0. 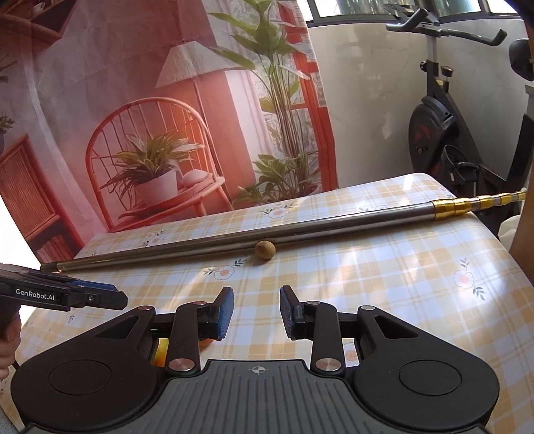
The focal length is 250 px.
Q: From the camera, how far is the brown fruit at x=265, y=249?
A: 347 mm.
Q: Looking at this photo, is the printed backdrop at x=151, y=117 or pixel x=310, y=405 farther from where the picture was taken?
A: the printed backdrop at x=151, y=117
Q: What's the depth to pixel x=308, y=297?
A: Maybe 280 mm.
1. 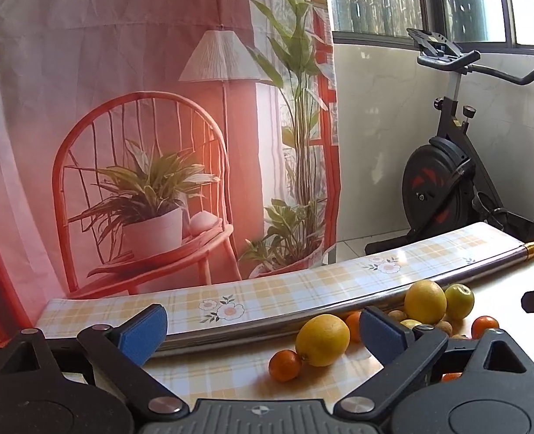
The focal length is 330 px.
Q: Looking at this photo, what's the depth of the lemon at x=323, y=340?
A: 310 mm or so.
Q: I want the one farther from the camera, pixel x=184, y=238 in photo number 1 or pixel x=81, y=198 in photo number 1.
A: pixel x=184, y=238 in photo number 1
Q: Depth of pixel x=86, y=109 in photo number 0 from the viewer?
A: I'd estimate 525 mm.
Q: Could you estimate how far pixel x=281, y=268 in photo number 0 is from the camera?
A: It's roughly 333 mm from the lens.
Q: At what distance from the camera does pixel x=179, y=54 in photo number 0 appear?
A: 573 mm or so.
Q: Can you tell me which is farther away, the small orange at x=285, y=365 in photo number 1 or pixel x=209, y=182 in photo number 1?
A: The farther one is pixel x=209, y=182 in photo number 1.
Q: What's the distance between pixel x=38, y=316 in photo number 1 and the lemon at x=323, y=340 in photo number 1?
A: ~504 mm
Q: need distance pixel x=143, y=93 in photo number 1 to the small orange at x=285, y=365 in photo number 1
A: Best guess: 522 mm.
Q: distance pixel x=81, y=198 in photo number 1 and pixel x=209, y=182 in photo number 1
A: The distance is about 297 mm.
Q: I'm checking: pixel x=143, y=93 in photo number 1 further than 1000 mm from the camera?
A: no
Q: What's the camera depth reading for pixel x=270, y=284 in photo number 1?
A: 499 mm from the camera.
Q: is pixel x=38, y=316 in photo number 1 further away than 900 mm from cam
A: no
